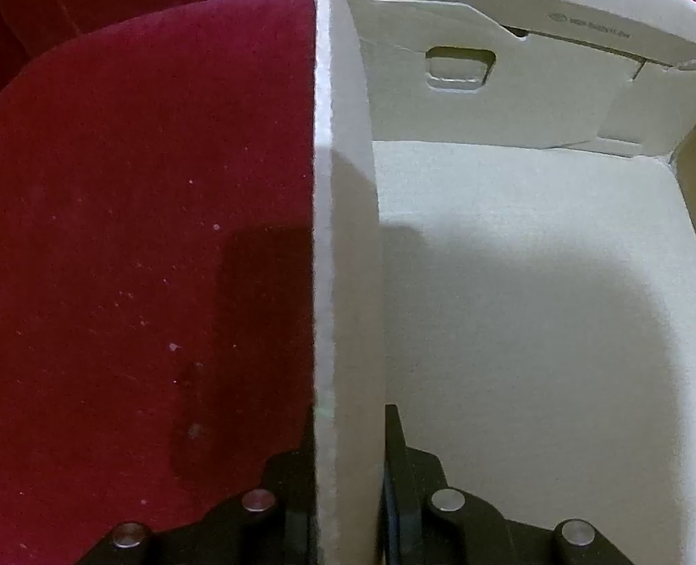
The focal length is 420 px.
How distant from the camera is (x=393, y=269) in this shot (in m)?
0.183

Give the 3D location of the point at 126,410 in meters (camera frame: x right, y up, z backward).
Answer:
(-0.099, -0.055, -0.164)

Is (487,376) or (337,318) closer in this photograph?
(337,318)

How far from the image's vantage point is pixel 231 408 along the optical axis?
16.3 cm

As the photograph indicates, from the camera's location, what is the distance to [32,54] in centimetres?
30.9

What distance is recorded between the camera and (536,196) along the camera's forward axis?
0.196 m

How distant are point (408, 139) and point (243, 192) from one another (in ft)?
0.285

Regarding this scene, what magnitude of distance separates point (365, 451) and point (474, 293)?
0.119m

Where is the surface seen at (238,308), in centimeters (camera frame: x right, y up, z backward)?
(-4.8, -1.1, -18.0)

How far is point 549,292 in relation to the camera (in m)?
0.177

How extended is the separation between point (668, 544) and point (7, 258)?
0.396m

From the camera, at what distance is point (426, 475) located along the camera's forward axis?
0.277 feet

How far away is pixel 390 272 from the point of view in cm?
18.2

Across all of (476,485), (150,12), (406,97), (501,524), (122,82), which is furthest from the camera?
(150,12)

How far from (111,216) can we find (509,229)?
0.676 ft

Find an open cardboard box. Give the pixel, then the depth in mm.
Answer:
[549, 273], 180 mm

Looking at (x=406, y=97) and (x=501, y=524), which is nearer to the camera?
(x=501, y=524)

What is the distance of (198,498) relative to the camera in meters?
0.149
